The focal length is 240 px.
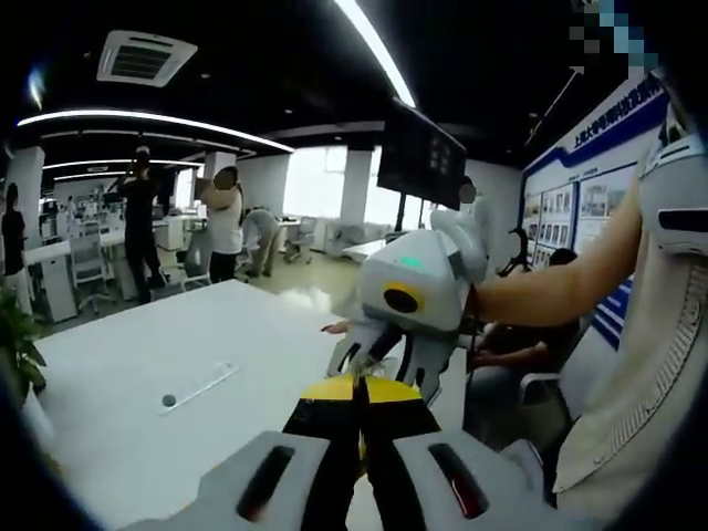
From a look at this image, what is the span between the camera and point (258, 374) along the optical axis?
0.529 metres

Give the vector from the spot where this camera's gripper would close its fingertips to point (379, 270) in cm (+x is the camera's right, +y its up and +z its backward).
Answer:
(1.6, 4.8, -1.7)

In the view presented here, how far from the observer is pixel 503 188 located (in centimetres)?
382.1

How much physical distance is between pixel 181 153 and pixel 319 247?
16.349ft

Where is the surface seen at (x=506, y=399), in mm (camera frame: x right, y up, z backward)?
(694, -631, -803)

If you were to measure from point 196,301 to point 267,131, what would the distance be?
4.859 m

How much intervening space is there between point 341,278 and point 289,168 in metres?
3.281

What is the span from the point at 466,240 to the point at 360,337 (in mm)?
108

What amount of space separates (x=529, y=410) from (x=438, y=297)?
4.178 ft

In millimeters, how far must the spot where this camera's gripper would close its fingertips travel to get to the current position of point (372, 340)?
56

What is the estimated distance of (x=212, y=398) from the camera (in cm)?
40.1

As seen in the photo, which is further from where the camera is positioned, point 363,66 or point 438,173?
point 363,66

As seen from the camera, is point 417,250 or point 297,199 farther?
point 297,199

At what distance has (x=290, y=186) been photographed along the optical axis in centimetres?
538.2

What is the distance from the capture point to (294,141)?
5012mm

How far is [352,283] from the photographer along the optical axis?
380.9 centimetres

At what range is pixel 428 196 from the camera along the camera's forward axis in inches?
36.70

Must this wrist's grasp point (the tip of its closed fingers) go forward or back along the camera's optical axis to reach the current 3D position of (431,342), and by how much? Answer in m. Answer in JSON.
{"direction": "forward", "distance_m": 0.044}

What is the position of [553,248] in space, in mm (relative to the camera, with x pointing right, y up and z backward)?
(2308, 204, -2049)

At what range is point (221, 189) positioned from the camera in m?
1.728

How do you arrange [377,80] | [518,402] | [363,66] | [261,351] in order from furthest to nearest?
[377,80] → [363,66] → [518,402] → [261,351]

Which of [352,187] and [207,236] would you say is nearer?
[207,236]

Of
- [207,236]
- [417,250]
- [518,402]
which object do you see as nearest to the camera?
[417,250]

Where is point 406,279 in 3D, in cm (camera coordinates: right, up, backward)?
(2.8, -0.8, -13.3)

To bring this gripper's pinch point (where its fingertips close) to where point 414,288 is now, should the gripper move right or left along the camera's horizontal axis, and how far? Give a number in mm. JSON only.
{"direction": "right", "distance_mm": 35}

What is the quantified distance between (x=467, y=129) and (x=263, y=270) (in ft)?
13.429

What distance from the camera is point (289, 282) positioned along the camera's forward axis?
11.560ft
